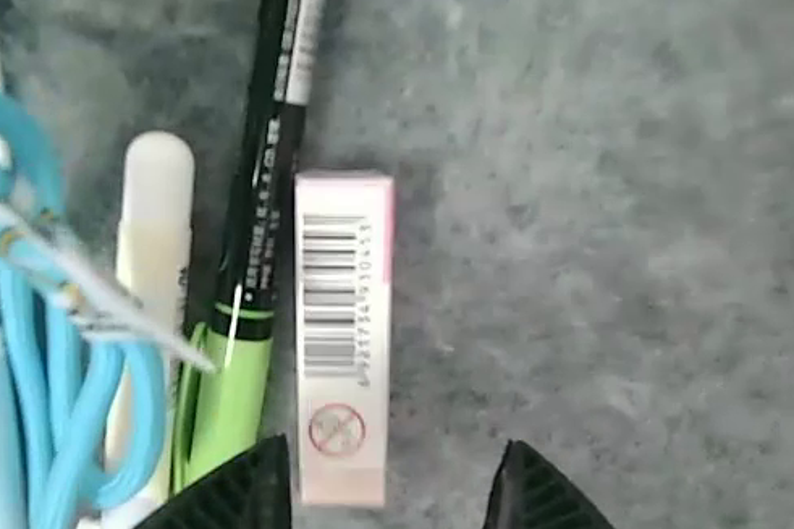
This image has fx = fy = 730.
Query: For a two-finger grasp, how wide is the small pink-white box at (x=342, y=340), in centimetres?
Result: 1.6 centimetres
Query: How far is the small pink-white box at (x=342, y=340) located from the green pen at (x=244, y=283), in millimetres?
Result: 19 millimetres
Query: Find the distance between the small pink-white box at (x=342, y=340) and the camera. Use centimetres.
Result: 12.6 centimetres
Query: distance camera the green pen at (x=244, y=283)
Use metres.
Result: 0.125 metres
